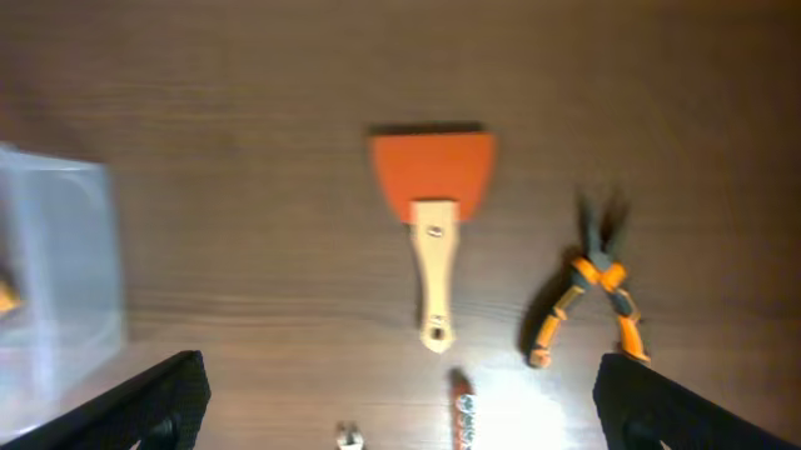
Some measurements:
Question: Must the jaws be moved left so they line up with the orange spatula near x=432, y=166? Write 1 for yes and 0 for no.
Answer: 0

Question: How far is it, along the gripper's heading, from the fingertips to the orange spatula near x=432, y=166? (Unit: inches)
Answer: It's 9.7 inches.

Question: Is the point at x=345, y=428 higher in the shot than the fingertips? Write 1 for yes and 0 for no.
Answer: 0.

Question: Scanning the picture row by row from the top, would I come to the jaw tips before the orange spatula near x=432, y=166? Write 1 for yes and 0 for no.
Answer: 0.

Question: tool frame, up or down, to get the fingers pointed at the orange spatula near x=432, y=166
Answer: Shift down.

